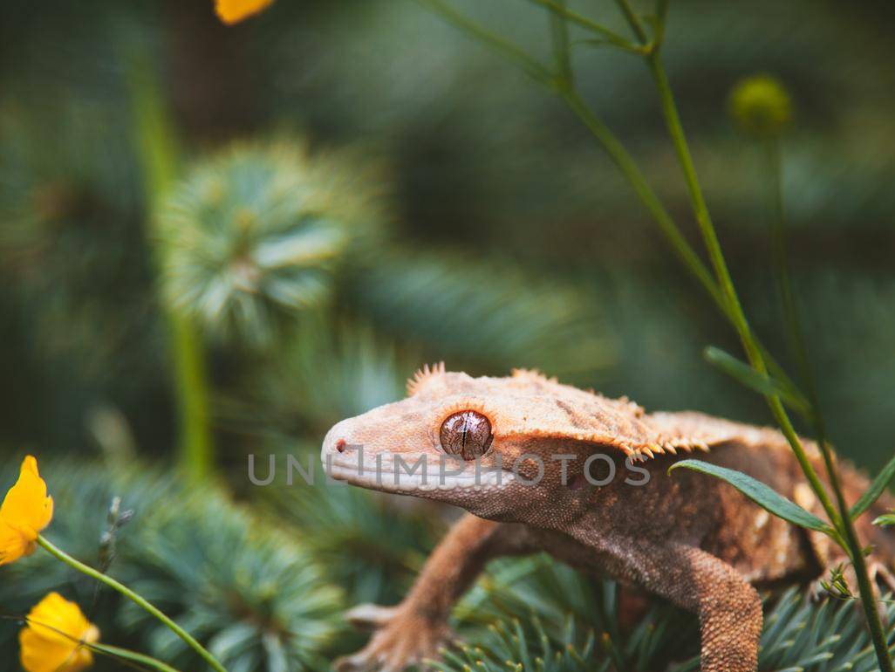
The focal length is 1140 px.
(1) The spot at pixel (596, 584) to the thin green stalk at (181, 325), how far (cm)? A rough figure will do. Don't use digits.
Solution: seven centimetres
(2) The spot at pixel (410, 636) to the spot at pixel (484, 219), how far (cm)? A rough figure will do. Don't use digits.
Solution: nine centimetres
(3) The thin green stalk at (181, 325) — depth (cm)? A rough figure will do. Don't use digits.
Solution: sixteen centimetres
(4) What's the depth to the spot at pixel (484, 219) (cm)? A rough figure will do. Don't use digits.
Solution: nineteen centimetres
